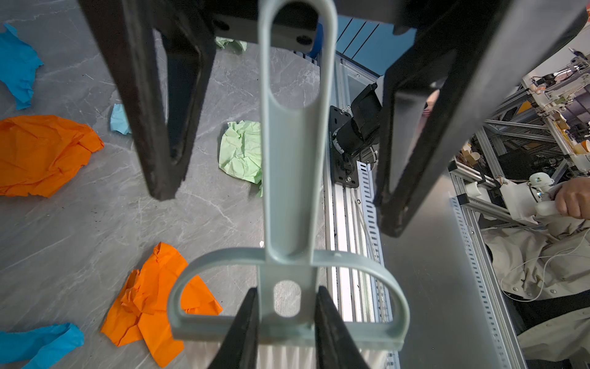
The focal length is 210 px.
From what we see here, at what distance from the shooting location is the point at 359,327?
0.094 meters

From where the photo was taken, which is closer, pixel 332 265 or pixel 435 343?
pixel 332 265

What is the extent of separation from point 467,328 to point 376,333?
1.880 feet

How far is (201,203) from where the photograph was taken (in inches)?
11.98

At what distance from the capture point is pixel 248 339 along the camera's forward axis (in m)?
0.068

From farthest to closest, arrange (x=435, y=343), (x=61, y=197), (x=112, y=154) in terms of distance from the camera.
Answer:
(x=435, y=343)
(x=112, y=154)
(x=61, y=197)

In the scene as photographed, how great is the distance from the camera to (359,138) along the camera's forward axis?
1.375 feet

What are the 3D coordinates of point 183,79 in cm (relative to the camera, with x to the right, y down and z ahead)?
(-4.6, -4.2, 9.2)

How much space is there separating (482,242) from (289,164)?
83.7 cm

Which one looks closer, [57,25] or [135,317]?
[135,317]

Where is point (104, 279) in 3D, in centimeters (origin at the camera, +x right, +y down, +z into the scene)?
(-20.5, 10.3, 23.0)

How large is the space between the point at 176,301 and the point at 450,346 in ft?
1.879

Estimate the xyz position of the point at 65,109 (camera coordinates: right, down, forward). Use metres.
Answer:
(-0.291, -0.087, 0.270)

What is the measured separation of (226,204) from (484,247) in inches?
30.19

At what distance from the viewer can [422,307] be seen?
0.424m

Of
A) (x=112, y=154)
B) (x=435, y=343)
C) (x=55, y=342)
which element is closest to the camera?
(x=55, y=342)

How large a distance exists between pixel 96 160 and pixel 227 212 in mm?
176

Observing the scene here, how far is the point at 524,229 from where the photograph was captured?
0.715 meters

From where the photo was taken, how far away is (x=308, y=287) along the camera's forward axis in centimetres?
8.4

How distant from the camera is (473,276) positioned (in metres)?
0.541

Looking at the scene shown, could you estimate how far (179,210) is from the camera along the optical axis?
0.288m

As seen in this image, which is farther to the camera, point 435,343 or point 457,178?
point 457,178

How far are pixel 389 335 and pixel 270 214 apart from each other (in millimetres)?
77
